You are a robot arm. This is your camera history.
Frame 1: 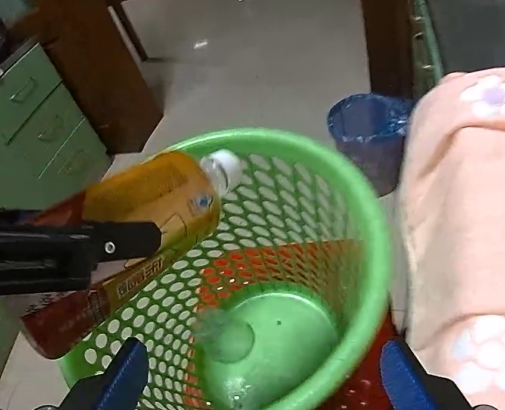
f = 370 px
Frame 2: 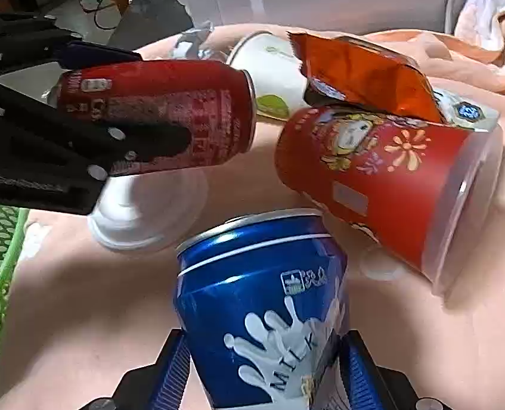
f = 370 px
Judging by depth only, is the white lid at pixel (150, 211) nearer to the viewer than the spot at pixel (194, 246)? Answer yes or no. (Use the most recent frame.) No.
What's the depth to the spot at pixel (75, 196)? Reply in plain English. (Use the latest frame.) The spot at pixel (75, 196) sits about 4.8 inches away.
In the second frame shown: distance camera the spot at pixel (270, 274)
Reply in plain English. It's about 3.7 inches away.
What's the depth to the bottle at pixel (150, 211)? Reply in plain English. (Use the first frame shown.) 7.6 inches.
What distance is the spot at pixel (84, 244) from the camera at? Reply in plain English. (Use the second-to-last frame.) 4.7 inches.
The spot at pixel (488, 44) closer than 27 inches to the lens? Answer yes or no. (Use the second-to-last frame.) Yes.
